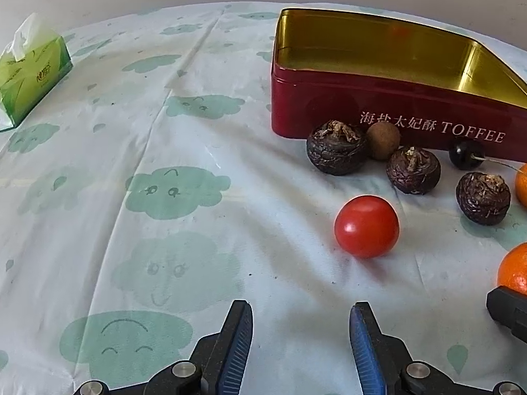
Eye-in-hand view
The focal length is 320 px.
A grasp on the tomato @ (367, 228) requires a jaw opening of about 0.03m.
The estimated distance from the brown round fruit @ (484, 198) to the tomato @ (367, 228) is 0.09m.
